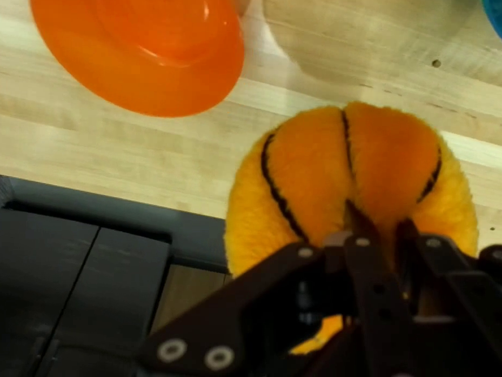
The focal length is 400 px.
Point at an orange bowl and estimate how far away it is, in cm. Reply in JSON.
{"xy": [174, 79], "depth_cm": 28.7}
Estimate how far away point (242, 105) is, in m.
0.326
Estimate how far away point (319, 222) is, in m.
0.152
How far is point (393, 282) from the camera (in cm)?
9.9
